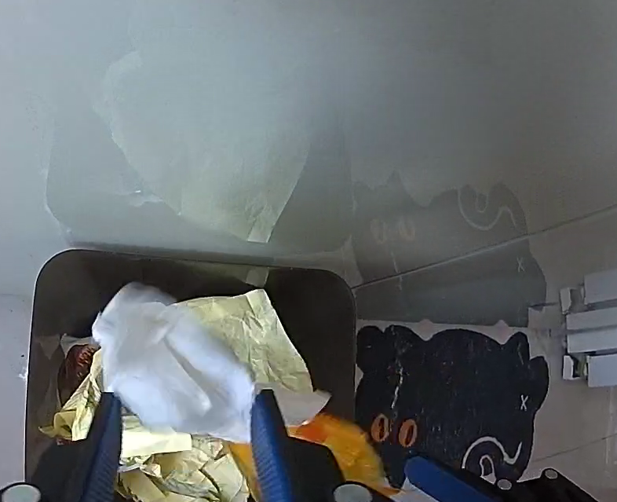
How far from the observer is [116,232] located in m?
0.240

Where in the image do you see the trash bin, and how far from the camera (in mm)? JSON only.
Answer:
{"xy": [64, 329], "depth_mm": 230}

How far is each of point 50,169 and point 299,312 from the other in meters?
0.183

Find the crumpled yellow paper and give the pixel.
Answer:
(268, 337)

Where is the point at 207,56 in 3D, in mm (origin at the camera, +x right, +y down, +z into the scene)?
(-22, -46, 106)

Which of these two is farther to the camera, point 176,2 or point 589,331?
point 589,331

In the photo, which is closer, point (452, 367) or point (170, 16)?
point (170, 16)

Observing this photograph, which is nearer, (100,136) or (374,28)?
(374,28)

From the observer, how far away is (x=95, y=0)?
82 millimetres

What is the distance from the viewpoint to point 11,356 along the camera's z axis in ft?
1.608

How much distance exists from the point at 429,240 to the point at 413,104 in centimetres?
15.1

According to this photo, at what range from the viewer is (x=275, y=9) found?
0.300 feet

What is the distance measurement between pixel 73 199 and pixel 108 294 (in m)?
0.074

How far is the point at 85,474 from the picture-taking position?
0.245 feet

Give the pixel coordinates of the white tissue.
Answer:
(170, 364)

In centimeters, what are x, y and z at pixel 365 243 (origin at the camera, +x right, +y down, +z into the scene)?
(3.2, -0.5, 27.3)

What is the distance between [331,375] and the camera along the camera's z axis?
11.82 inches

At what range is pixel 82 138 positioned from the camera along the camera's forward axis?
140 mm

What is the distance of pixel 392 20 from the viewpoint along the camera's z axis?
9.6 cm
